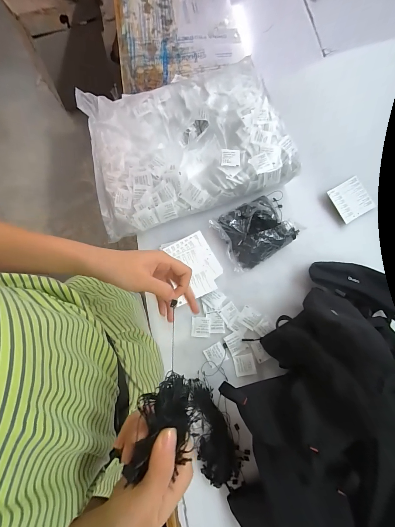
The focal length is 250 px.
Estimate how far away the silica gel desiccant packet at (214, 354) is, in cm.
50.4
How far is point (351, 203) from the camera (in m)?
0.595
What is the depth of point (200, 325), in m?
0.515
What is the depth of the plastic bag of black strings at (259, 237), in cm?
55.2
